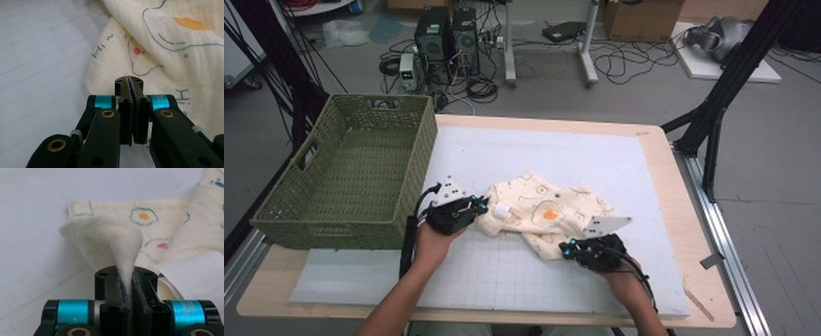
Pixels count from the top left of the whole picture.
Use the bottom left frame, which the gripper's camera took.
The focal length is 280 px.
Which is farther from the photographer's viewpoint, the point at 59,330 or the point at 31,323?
the point at 31,323

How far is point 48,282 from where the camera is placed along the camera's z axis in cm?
19.9

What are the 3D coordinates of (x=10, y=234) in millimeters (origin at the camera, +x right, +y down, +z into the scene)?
(-88, -15, 238)

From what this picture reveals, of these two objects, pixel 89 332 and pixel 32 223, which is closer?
pixel 89 332

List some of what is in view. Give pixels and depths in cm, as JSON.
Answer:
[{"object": "white label", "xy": [209, 282], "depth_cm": 14.6}]

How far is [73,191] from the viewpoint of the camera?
0.301 m

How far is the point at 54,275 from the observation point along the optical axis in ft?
0.673

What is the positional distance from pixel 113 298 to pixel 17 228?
180 mm

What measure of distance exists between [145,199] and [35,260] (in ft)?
0.455

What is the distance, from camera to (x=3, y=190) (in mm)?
292

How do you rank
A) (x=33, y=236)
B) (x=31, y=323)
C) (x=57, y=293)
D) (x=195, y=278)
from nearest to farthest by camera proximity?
1. (x=195, y=278)
2. (x=31, y=323)
3. (x=57, y=293)
4. (x=33, y=236)

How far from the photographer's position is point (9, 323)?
16.9cm

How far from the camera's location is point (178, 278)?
0.148 metres

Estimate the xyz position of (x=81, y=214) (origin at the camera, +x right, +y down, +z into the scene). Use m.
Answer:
(-0.029, -0.034, 0.263)

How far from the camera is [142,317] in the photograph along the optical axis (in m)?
0.082

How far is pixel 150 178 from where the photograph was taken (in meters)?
0.337

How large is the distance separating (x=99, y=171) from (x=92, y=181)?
0.027 m
